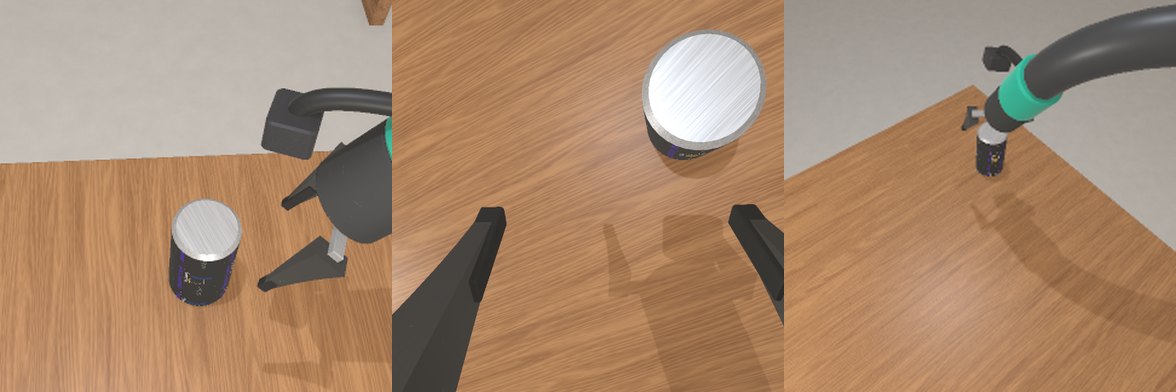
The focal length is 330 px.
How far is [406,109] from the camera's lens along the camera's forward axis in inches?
14.04

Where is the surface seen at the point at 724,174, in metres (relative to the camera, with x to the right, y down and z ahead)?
(0.122, -0.019, 0.296)

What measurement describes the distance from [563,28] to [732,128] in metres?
0.212

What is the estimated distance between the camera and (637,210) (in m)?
0.313

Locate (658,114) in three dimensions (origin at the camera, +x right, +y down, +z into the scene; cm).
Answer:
(4.0, -4.6, 18.7)

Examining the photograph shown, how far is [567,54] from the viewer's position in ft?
1.044

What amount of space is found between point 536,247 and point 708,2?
0.905 ft

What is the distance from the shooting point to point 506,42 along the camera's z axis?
0.330 metres

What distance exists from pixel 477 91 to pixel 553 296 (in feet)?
0.731

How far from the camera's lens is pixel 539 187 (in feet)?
1.087

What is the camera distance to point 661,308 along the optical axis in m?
0.314

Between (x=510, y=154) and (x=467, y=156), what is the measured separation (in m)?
0.049

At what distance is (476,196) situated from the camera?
13.61 inches

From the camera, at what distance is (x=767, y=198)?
29.0cm

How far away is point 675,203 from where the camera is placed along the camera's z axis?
306mm

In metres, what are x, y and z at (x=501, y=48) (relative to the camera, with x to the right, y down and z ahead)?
(-0.087, -0.148, 0.331)

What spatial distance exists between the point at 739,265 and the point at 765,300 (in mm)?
38
